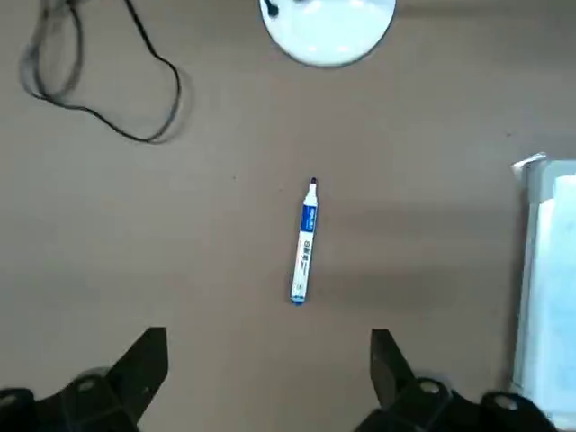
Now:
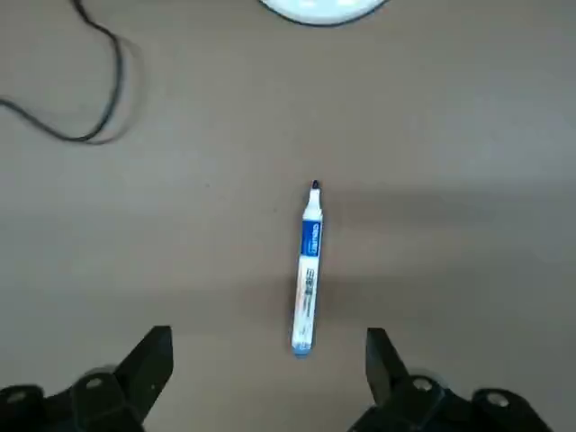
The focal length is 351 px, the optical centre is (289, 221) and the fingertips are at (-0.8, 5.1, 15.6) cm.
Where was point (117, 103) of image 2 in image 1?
[175, 114]
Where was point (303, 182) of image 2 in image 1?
[305, 178]
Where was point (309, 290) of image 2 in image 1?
[305, 256]
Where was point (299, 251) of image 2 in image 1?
[299, 228]
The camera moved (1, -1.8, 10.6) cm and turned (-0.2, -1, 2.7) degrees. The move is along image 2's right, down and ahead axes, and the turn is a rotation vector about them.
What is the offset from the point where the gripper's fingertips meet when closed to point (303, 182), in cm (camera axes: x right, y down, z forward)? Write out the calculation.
Match in image 1: (305, 178)
Lens distortion: small
Without the rotation = (305, 178) rotated by (0.2, 1, -2.7) degrees = (309, 176)
Parallax in x = 309 − 303 = 6 px, too small to triangulate
Depth by eye ≈ 27.2 cm
Right of the camera = (x − centre x) × depth ÷ focal length = (303 − 289) × 27.2 ÷ 351 = 1.1 cm
Down from the camera = (y − centre y) × depth ÷ focal length = (182 − 221) × 27.2 ÷ 351 = -3.0 cm
From the fingertips = (right, down, depth) − fingertips = (1.1, -3.0, 27.2) − (-0.8, 5.1, 15.6) = (1.9, -8.1, 11.6) cm
If I closed now, would that point be between the fingertips? no
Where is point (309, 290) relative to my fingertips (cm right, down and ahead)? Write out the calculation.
Match in image 1: (305, 256)
Lens distortion: small
Without the rotation = (305, 256) rotated by (0.2, 1, -2.7) degrees = (313, 254)
Parallax in y = 254 − 290 = -36 px
Pixels from centre = 254 − 221 = 33 px
Depth = (focal length × move down − pixels from centre × move ahead) ÷ parallax = (351 × (-1.8) − 33 × 10.6) ÷ (-36) = (-631.8 − 349.8) ÷ (-36) = -981.6 ÷ (-36) = 27.3 cm
Right of the camera = (x − centre x) × depth ÷ focal length = (309 − 289) × 27.3 ÷ 351 = 1.6 cm
Down from the camera = (y − centre y) × depth ÷ focal length = (290 − 221) × 27.3 ÷ 351 = 5.4 cm
From the fingertips = (right, down, depth) − fingertips = (1.6, 5.4, 27.3) − (-0.8, 5.1, 15.6) = (2.4, 0.3, 11.7) cm
If I closed now, would that point be between the fingertips? no
